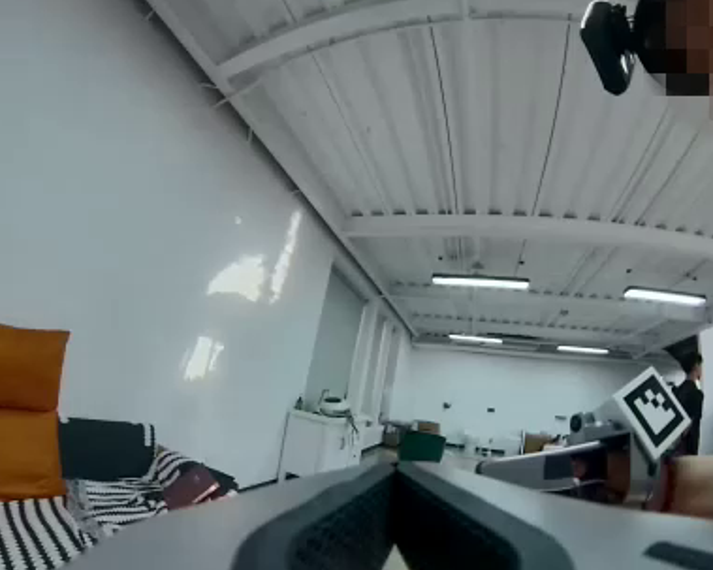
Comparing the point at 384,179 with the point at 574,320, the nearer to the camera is the point at 384,179.
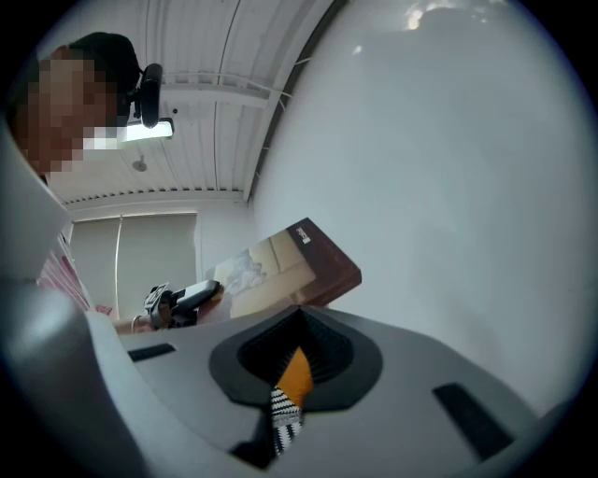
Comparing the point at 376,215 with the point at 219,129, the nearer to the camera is the point at 376,215.
